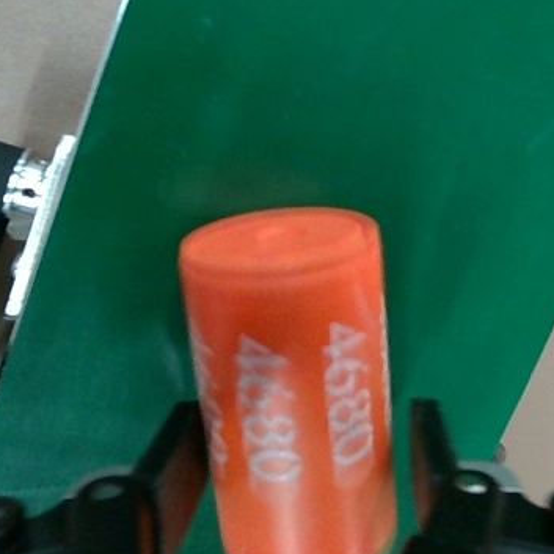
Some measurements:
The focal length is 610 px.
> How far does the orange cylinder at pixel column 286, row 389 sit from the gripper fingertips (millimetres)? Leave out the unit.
46
